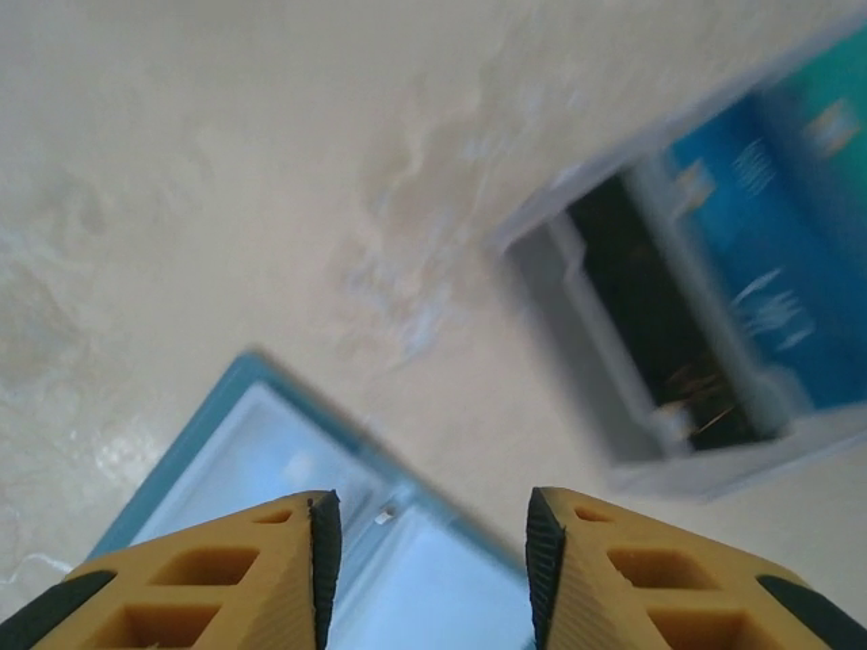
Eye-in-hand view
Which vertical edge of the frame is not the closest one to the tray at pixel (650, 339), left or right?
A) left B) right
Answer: A
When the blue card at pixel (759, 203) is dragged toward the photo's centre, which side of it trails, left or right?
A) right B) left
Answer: A
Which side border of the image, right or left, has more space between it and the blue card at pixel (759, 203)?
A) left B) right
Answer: A
